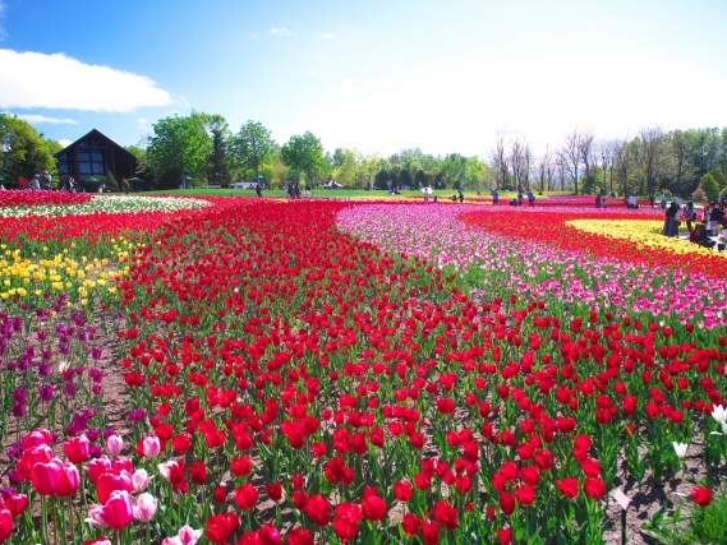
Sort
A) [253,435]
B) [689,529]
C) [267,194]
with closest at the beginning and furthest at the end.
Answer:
[689,529] < [253,435] < [267,194]

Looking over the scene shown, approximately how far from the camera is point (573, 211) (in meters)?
31.5

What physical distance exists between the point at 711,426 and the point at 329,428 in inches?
114

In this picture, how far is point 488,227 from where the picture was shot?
56.6ft

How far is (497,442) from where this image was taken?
330 centimetres

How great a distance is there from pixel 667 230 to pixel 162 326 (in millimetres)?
16151

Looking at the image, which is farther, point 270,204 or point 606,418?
point 270,204

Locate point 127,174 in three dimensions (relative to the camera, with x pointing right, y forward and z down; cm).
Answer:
(-3279, 7353, -1365)

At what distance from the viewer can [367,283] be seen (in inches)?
337

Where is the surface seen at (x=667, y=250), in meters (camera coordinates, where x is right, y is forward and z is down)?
(6.99, 11.98, -0.50)

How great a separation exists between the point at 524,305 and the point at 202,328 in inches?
182

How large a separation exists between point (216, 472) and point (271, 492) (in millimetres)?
1223

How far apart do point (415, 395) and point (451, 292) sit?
17.3 ft

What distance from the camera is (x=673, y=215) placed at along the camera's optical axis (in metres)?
16.5

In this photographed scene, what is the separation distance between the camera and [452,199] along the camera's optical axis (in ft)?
143

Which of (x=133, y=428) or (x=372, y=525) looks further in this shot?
(x=133, y=428)

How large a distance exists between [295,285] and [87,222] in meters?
8.04

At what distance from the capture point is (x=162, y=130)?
71126 mm

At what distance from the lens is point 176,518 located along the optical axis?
2.80 m

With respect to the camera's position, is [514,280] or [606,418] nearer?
[606,418]

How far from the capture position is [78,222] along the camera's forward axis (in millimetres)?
14012

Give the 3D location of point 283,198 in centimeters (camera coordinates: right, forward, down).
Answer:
(-590, 3872, -544)

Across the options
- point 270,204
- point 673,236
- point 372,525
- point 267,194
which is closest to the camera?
point 372,525
